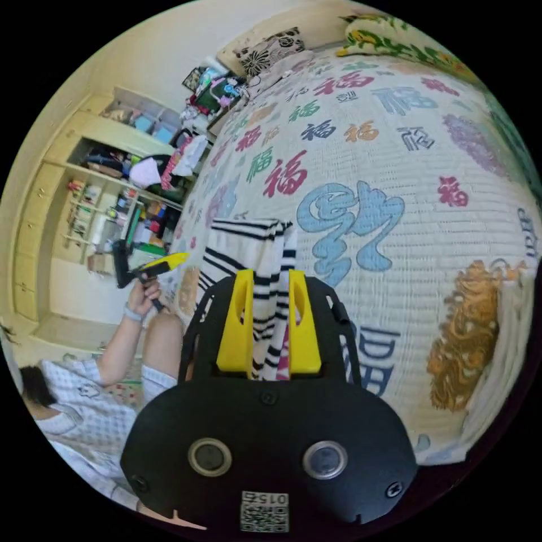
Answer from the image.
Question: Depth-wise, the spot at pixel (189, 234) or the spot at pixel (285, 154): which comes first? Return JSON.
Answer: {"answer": "spot at pixel (285, 154)"}

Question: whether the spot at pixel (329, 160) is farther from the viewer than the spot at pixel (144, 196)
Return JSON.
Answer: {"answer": false}

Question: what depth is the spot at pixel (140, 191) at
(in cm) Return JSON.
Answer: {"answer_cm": 132.8}

